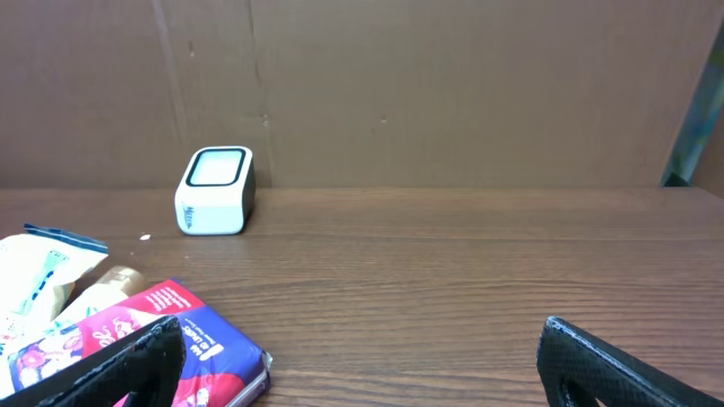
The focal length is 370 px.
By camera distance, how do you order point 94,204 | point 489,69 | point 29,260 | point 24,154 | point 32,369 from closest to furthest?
point 32,369
point 29,260
point 489,69
point 94,204
point 24,154

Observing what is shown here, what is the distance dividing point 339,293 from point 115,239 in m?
0.34

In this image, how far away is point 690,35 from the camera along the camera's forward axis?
0.53 m

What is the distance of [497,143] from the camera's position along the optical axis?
0.61 metres

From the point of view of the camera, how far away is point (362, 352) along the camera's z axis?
31.8 centimetres

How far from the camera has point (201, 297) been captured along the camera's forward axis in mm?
386

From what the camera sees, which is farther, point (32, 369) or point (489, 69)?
point (489, 69)

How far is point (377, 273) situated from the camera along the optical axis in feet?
1.38

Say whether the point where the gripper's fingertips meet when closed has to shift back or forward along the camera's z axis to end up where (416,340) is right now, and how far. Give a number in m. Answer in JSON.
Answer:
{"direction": "forward", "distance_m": 0.233}

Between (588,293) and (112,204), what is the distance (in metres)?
0.69

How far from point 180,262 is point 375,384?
0.29 meters

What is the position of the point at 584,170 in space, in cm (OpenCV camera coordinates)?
(38.5, -5.4, 62.2)

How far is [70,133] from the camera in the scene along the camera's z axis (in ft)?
2.06

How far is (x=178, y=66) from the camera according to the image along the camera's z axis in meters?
0.57

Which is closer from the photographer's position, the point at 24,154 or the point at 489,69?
the point at 489,69

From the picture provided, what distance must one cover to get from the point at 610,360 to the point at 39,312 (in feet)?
1.37

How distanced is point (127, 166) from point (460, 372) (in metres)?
0.64

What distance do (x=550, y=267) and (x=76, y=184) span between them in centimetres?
79.0

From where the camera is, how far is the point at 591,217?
529 millimetres

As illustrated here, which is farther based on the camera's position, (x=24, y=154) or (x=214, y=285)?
(x=24, y=154)

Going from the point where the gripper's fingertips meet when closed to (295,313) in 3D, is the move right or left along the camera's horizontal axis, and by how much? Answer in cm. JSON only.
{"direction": "left", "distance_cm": 6.2}

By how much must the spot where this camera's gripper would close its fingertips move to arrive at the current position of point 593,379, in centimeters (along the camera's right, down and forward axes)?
(4.7, 0.1, -2.2)

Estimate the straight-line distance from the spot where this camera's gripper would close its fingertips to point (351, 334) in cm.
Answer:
25.8

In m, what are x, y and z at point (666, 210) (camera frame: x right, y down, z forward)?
(0.464, 0.013, 0.547)

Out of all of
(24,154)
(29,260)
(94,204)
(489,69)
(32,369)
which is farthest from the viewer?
(24,154)

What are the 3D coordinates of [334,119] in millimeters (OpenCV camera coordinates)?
(-40, -135, 601)

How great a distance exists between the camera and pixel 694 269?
0.41m
